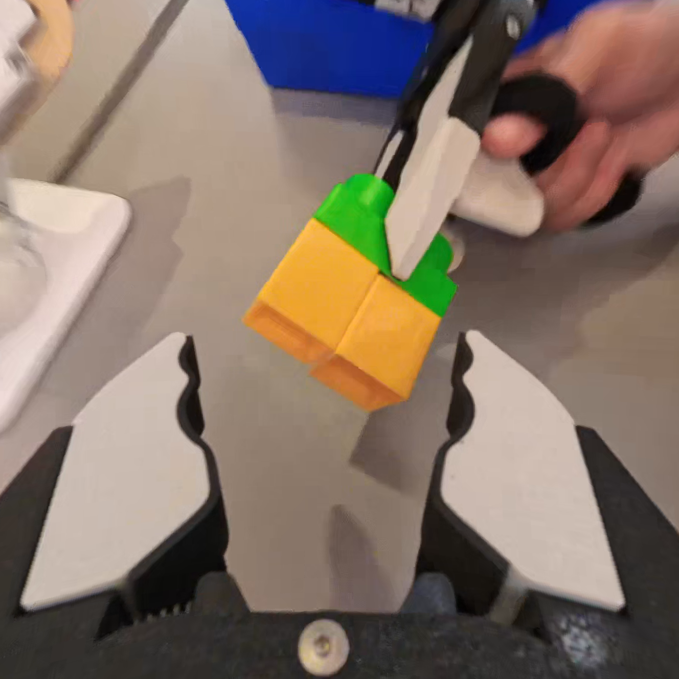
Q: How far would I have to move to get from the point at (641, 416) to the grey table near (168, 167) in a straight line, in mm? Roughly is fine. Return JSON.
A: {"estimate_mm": 399}
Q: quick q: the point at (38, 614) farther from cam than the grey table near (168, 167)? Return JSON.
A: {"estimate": false}
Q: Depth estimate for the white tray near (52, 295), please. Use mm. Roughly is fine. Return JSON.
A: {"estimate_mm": 329}
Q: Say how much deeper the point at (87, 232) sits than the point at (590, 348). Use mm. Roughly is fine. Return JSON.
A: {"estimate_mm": 111}
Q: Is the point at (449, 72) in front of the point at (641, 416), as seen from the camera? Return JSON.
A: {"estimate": true}
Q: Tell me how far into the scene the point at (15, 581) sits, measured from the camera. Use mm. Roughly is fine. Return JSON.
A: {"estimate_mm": 56}
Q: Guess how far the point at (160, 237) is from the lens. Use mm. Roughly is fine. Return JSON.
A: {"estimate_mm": 339}
